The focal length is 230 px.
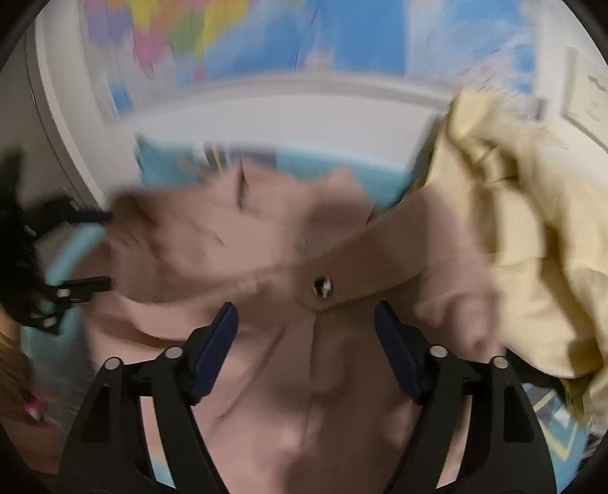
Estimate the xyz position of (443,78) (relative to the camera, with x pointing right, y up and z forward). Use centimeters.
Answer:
(15.7, 19.4, 17.5)

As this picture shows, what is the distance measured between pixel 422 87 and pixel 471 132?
127 millimetres

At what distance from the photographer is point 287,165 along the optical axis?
0.989ft

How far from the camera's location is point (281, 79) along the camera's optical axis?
221 millimetres

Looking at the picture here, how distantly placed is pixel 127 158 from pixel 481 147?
805 millimetres

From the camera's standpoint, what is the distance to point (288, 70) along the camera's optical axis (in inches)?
8.21

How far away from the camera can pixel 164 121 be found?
1.163 ft

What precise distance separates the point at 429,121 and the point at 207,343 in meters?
0.29

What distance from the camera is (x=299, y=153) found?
0.929ft

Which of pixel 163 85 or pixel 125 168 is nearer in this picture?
pixel 163 85

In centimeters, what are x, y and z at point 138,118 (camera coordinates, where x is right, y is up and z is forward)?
(-38.1, 30.3, 37.6)

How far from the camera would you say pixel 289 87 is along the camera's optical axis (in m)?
0.23

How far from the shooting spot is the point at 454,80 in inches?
6.73

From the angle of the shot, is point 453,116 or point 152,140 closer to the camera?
point 453,116

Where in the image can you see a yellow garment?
(532, 247)

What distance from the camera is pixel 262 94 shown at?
9.75 inches

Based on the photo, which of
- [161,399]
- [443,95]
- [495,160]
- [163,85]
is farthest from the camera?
[163,85]

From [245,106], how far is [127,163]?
1.787 feet
